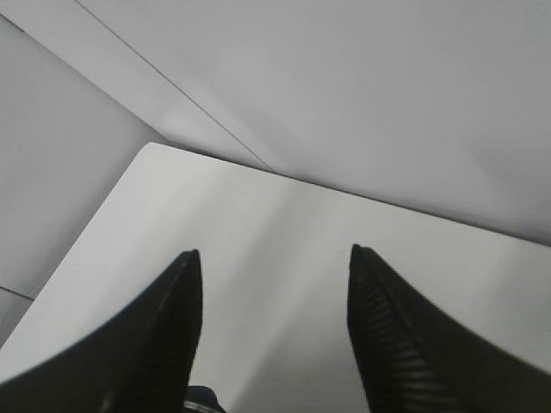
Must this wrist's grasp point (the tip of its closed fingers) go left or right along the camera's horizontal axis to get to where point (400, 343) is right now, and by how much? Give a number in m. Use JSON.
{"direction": "right", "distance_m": 0.024}

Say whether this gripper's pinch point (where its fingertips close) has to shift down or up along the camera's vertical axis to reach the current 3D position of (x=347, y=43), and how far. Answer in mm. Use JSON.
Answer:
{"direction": "up", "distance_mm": 84}

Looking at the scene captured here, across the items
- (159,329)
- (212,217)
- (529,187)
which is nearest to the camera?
(159,329)

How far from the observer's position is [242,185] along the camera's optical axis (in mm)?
484

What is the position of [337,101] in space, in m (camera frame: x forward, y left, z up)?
(0.220, -0.031, 0.046)

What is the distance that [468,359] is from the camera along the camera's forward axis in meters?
0.069

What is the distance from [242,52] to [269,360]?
22.0cm

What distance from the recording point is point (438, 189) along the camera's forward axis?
25.0 cm

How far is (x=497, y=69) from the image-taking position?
136mm

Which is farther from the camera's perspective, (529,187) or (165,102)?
(165,102)

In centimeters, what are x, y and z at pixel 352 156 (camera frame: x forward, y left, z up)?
(28.2, -5.0, 2.3)

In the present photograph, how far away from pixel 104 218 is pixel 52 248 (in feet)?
0.449

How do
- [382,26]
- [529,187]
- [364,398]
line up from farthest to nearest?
1. [364,398]
2. [529,187]
3. [382,26]

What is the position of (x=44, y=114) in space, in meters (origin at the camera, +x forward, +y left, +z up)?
(0.717, 0.393, 0.128)

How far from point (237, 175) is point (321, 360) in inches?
10.62

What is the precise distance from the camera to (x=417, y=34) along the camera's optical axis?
0.467 feet

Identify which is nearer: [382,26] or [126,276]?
[382,26]

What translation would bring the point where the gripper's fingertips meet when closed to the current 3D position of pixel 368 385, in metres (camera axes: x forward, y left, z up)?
(-0.018, -0.023, -0.022)

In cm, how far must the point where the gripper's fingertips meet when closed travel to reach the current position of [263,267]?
26.3

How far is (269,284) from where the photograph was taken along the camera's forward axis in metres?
0.361

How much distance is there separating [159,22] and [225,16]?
8.0cm

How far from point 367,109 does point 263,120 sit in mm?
129

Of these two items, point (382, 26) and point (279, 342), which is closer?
point (382, 26)

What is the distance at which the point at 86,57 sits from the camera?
1.761 ft

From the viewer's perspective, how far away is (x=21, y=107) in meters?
0.696

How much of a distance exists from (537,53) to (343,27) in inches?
2.64

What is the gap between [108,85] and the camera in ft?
2.121
